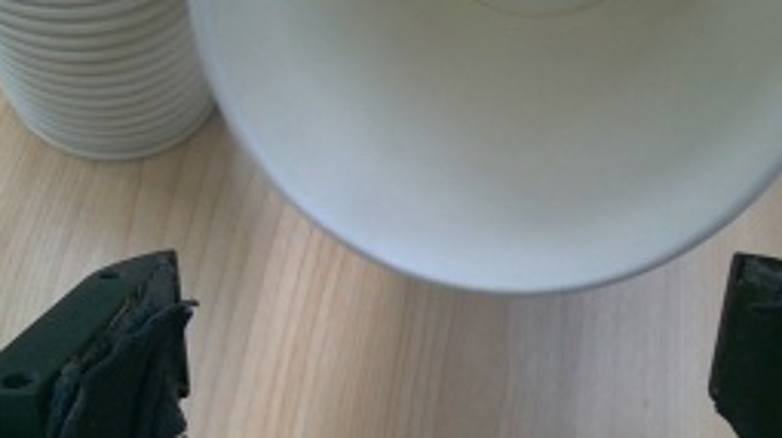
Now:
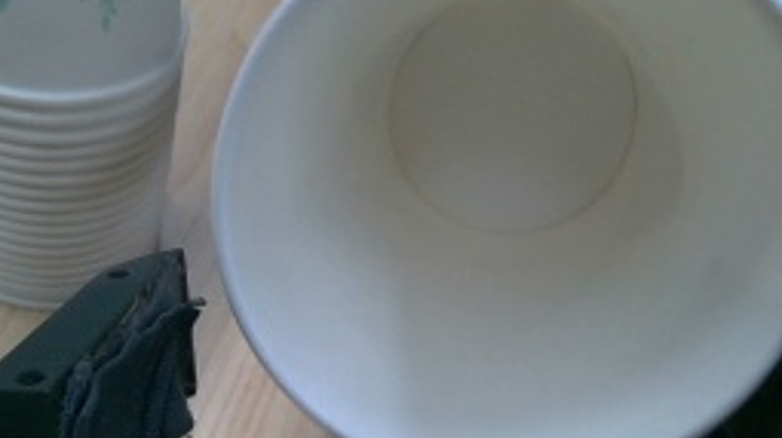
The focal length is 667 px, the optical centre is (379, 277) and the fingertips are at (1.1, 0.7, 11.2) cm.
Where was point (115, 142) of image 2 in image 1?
out of view
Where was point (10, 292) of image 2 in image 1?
[86, 147]
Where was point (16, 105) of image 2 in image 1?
out of view
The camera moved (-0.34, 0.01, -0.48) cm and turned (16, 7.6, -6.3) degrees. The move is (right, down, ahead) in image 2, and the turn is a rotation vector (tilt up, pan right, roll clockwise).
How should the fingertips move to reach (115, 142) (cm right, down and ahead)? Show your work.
Same point in image 1: out of view, so can't triangulate
Estimated depth ≈ 17.3 cm
Right of the camera = (x − centre x) × depth ÷ focal length = (115 − 379) × 17.3 ÷ 667 = -6.8 cm
Down from the camera = (y − centre y) × depth ÷ focal length = (142 − 277) × 17.3 ÷ 667 = -3.5 cm
Offset = (right, down, depth) − fingertips = (-6.8, -3.5, 17.3) − (1.1, 0.7, 11.2) = (-7.9, -4.2, 6.1) cm
Between the fingers? no
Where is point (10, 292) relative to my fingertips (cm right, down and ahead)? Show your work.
Same point in image 1: (86, 147)
Lens distortion: small, but the parallax is too slight for a reliable depth
Estimated depth ≈ 21.5 cm
Right of the camera = (x − centre x) × depth ÷ focal length = (10 − 379) × 21.5 ÷ 667 = -11.9 cm
Down from the camera = (y − centre y) × depth ÷ focal length = (292 − 277) × 21.5 ÷ 667 = 0.5 cm
Offset = (right, down, depth) − fingertips = (-11.9, 0.5, 21.5) − (1.1, 0.7, 11.2) = (-13.0, -0.2, 10.3) cm
Between the fingers? no
